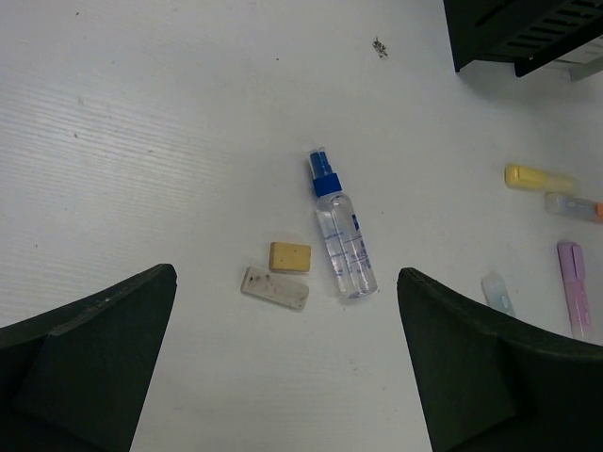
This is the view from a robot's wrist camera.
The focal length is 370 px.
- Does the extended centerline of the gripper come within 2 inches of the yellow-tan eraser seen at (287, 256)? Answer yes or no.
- no
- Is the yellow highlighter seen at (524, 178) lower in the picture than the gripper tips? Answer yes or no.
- no
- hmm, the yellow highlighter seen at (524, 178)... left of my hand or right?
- right
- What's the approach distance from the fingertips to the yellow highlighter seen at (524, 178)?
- 8.9 inches
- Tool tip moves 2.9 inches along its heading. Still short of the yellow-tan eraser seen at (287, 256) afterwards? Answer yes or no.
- yes
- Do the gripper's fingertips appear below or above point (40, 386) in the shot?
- above
